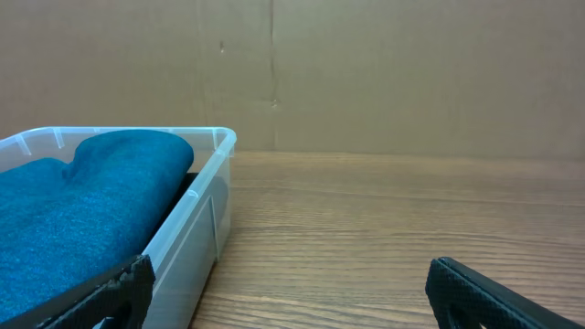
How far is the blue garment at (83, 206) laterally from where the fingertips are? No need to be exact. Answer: Left 6 inches.
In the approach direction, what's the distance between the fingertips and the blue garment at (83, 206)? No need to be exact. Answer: 4 inches.
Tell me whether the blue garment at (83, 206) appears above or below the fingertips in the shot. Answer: Above.
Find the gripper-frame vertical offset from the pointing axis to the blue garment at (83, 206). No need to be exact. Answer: Down 2 inches.
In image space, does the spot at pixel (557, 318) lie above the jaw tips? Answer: No.
